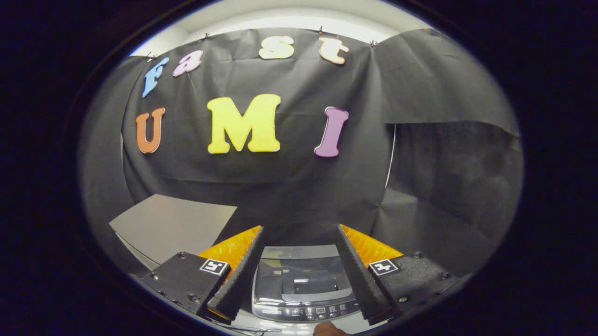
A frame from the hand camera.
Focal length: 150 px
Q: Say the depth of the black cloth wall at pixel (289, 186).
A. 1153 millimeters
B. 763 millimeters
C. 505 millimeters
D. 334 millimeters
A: B
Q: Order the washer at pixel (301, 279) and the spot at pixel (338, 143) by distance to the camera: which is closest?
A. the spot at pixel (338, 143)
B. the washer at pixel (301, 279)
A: B
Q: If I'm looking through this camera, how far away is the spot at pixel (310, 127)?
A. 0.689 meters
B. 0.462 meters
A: A
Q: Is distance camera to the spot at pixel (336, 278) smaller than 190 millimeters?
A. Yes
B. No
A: B
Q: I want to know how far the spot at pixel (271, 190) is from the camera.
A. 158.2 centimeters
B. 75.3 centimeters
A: B
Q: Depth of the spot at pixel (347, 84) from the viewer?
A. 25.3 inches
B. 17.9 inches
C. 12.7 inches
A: A
